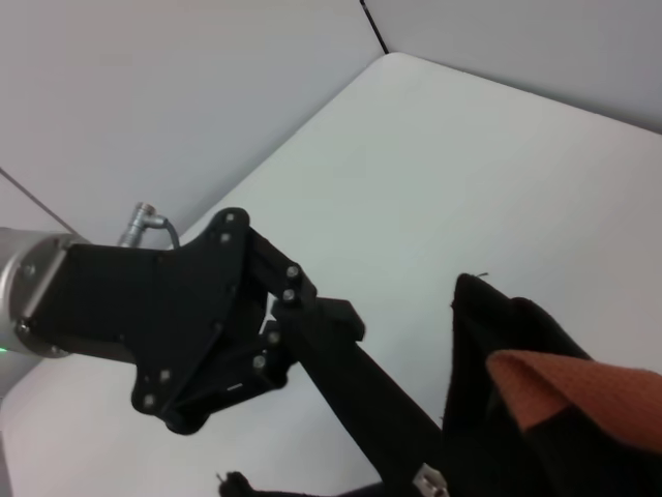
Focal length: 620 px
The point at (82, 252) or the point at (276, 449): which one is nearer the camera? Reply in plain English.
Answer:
Weighing the point at (82, 252) against the point at (276, 449) for camera distance, the nearer is the point at (82, 252).
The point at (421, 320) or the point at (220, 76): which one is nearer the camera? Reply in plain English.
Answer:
Weighing the point at (421, 320) against the point at (220, 76) for camera distance, the nearer is the point at (421, 320).
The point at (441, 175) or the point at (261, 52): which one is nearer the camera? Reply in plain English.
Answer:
Weighing the point at (441, 175) against the point at (261, 52) for camera distance, the nearer is the point at (441, 175).
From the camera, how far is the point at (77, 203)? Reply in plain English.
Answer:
The z-distance from the camera to the point at (77, 203) is 665mm.
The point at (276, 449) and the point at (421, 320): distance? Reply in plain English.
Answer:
Between the point at (276, 449) and the point at (421, 320), the distance is 147mm.
